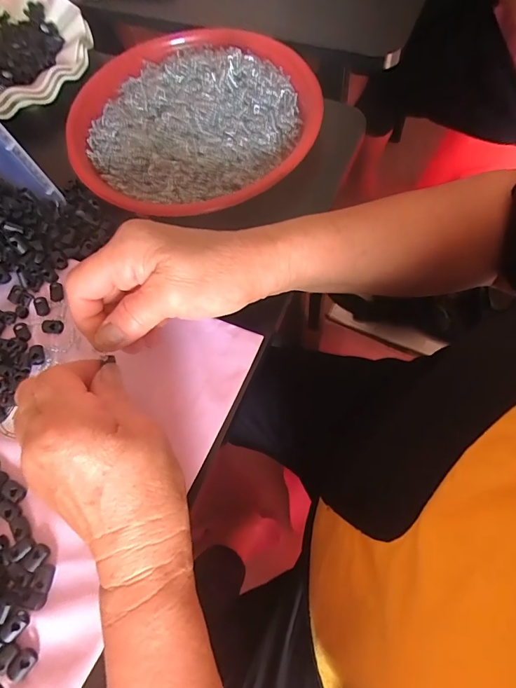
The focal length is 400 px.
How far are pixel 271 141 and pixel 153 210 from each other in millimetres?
130

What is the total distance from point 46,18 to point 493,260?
1.791ft

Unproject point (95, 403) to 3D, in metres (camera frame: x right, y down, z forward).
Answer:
(-0.086, 0.031, 0.214)

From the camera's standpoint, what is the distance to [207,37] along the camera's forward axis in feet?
1.380

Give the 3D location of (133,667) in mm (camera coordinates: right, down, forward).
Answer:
(-55, 144, 180)

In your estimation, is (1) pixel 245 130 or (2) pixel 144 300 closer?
(2) pixel 144 300

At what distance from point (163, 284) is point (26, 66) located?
0.375 m

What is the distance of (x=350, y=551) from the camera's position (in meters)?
0.269

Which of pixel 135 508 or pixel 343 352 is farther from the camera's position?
pixel 343 352

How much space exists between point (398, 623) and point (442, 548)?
1.61 inches

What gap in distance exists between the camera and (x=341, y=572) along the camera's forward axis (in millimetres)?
271

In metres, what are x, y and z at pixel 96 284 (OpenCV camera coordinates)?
(-0.093, -0.035, 0.233)

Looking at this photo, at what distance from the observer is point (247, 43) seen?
0.422 metres

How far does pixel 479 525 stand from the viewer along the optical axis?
0.179 metres

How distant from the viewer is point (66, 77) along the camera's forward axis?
0.416 metres

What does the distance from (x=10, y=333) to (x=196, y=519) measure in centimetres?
74.1

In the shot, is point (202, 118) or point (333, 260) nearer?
point (333, 260)

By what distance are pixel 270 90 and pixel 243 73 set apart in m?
0.029

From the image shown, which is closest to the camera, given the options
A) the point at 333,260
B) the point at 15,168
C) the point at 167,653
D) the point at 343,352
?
the point at 167,653

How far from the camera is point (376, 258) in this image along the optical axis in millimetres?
280

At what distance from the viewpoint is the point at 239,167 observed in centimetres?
36.0

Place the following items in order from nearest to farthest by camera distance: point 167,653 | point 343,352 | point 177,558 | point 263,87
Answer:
point 167,653 < point 177,558 < point 263,87 < point 343,352

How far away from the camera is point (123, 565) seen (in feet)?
0.640
